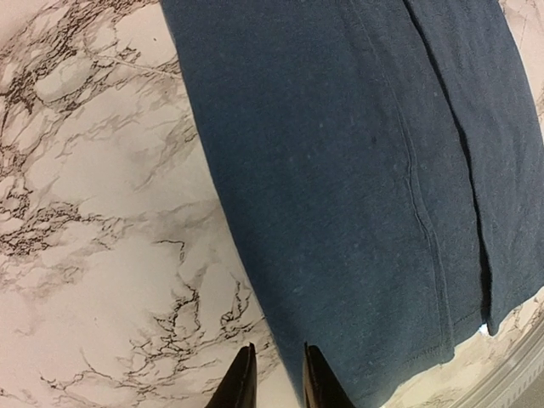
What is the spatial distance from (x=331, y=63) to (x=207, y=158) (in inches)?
3.18

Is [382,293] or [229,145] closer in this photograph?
[229,145]

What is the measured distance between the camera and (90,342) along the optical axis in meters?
0.136

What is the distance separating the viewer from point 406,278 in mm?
159

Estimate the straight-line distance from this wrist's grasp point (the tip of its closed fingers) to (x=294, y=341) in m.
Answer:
0.066

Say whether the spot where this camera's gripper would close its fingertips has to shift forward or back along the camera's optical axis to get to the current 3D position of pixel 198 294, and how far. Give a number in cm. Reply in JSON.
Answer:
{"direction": "forward", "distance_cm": 5.1}

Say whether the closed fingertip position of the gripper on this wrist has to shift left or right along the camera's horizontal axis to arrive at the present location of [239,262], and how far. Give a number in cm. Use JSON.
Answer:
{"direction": "left", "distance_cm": 2.1}

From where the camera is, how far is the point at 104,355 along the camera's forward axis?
13.9 cm

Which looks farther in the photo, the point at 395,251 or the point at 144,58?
the point at 395,251

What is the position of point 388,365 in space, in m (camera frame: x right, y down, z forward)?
(0.077, 0.107, 0.168)

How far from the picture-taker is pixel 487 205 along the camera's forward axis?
0.171 metres

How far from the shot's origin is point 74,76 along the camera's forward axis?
120 mm

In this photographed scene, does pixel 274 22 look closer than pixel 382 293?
Yes

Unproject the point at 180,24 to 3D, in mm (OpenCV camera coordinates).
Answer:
(-52, -100, 127)

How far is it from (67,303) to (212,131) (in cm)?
13.2

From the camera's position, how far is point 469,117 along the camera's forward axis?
161 mm

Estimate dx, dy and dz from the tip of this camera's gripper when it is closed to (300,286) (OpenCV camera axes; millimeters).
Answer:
(11, -12, 56)

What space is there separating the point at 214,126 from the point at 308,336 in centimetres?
12.5

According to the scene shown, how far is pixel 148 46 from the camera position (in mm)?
125

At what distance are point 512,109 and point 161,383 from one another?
0.326 m

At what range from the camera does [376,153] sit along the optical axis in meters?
0.146

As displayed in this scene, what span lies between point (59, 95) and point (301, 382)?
22.5 centimetres

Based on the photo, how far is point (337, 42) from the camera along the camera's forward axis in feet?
0.443

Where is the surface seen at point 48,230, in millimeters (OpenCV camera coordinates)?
(-130, 12, 126)
